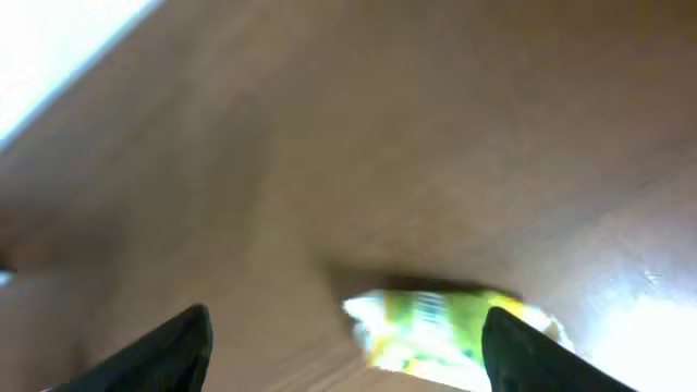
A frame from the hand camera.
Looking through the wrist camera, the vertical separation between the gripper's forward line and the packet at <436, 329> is 13.1 centimetres down.
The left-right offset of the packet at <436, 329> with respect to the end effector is 6.7 centimetres right.
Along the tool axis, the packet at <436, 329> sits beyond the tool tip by 12.7 centimetres.
